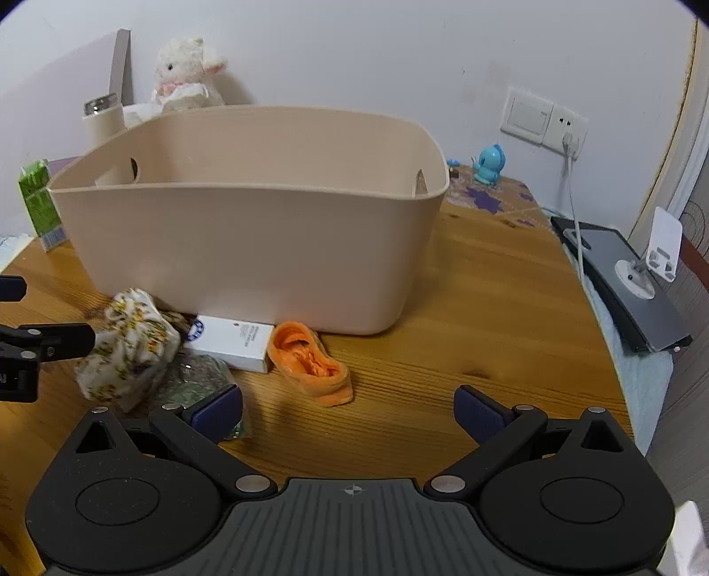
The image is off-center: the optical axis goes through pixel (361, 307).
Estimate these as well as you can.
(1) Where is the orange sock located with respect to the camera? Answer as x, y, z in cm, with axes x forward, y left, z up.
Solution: [18.0, 1.3, -3.8]
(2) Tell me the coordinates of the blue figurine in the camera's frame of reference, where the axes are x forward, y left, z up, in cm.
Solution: [46.8, -22.0, 24.0]
